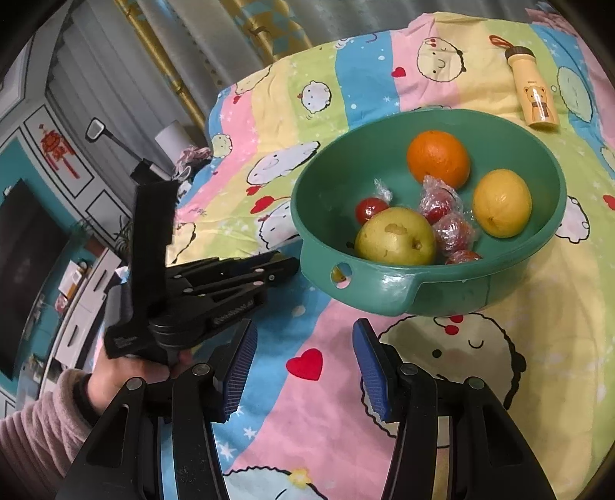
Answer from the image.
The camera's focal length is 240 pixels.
closer to viewer the surface at <395, 200> vs the surface at <177, 337>:
The surface at <177, 337>
the surface at <333, 304> distance to camera:
188 mm
lens-to-surface at <107, 269> distance:
1593 mm
camera range gap the surface at <223, 129> over the surface at <368, 368>:
495 mm
distance from the surface at <368, 368> to the surface at <223, 129>:
709 mm
